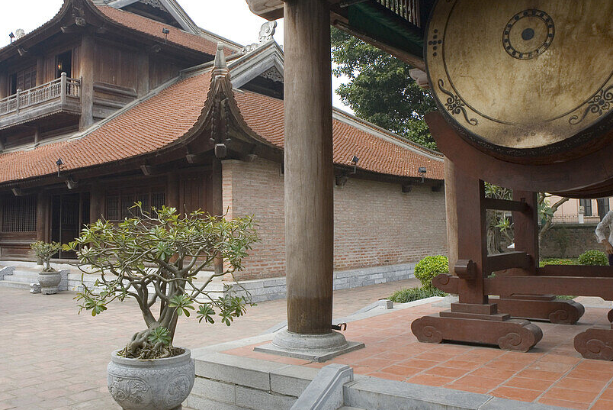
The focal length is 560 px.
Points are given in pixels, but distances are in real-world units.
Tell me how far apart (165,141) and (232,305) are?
8.48m

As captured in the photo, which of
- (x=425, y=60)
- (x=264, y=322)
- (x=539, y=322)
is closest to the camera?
(x=425, y=60)

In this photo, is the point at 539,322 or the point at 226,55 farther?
the point at 226,55

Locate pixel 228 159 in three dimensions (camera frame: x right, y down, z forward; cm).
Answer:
(-159, -92, 1132)

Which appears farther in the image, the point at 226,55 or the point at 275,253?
the point at 226,55

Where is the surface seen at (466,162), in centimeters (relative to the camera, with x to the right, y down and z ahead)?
(134, -36, 477)

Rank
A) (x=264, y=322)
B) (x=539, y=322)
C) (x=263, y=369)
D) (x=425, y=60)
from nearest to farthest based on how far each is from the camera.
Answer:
(x=263, y=369), (x=425, y=60), (x=539, y=322), (x=264, y=322)

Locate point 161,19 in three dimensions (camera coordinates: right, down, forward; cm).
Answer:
(-558, -711, 2105)

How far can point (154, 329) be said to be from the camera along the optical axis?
3826mm

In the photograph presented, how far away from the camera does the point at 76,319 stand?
9.82m

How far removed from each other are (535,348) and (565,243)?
786 inches

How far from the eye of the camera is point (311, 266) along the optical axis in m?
4.44

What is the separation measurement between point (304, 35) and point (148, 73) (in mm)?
14900

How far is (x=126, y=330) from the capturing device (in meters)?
8.60

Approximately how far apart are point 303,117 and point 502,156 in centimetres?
161

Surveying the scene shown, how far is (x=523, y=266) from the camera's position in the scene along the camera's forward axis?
6.05 m

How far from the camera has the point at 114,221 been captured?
14.0 m

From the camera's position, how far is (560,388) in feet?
11.4

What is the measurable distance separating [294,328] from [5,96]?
2027 centimetres

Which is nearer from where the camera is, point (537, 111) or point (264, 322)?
point (537, 111)

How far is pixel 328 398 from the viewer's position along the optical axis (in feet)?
11.6

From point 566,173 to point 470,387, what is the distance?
187 cm

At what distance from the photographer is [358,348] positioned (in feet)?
15.4
